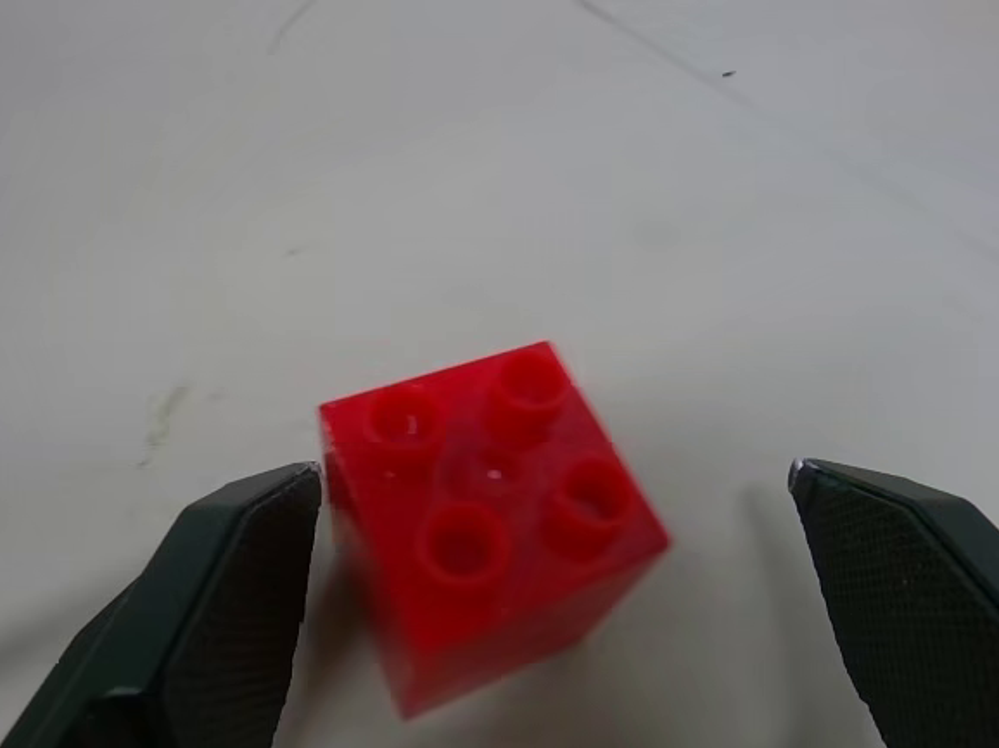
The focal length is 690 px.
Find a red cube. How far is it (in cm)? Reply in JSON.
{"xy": [495, 517], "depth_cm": 7.6}
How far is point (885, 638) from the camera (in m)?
0.077
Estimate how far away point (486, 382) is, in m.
0.089
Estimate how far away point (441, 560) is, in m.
0.076
